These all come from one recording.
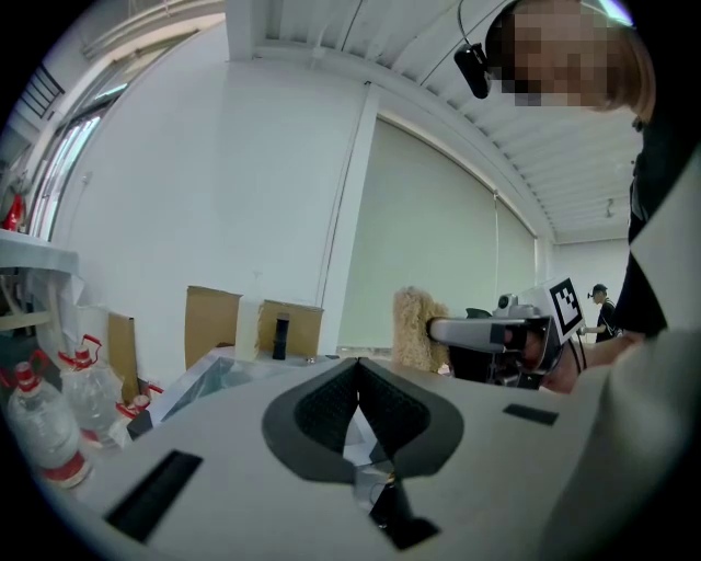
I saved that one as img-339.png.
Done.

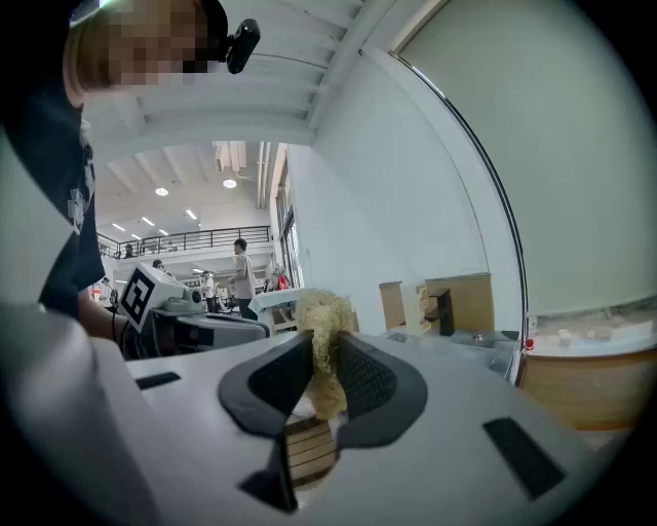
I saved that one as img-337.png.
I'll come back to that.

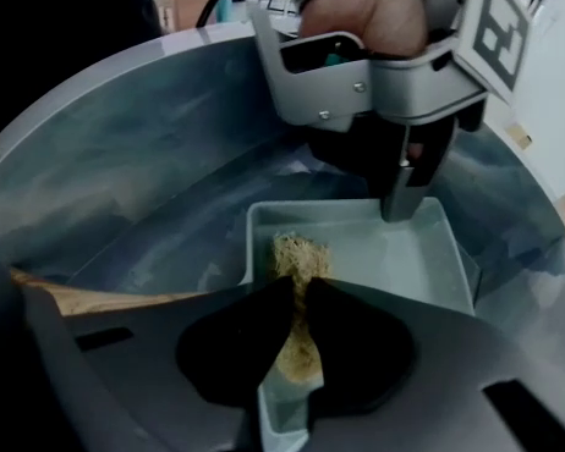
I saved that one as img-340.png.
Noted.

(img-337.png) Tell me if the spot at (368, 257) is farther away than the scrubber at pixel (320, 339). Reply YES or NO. YES
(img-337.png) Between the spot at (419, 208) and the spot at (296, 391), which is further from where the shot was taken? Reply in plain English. I think the spot at (419, 208).
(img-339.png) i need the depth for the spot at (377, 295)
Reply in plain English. About 40.3 inches from the camera.
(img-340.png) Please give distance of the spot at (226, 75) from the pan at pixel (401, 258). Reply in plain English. roughly 9.0 inches
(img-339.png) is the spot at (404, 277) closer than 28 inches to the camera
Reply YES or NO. NO
